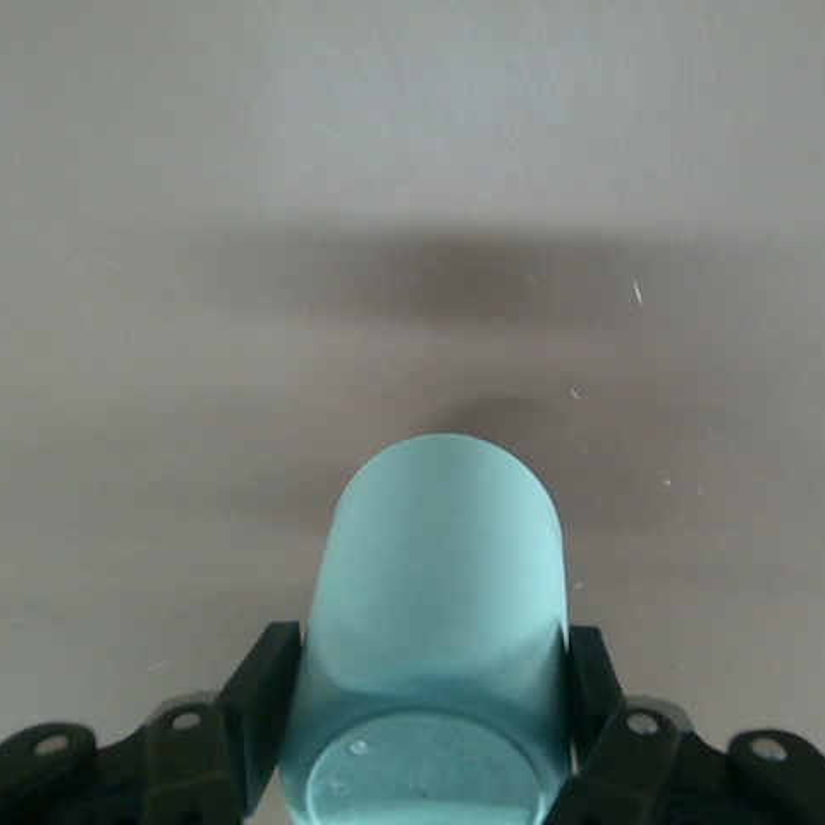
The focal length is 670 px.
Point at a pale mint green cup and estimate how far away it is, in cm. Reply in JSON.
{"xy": [430, 705], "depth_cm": 11.5}
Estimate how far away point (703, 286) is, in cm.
24.7
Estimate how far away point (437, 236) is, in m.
0.241
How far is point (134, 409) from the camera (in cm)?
26.4
